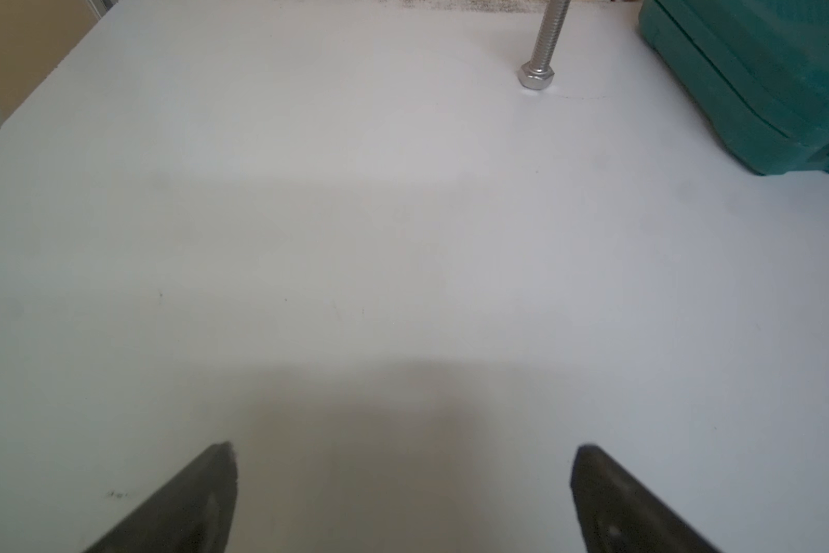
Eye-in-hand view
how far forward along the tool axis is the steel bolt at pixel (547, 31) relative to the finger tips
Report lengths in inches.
8.2
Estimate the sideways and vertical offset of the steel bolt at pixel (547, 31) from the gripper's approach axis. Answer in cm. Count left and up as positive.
[-9.5, 11.3]
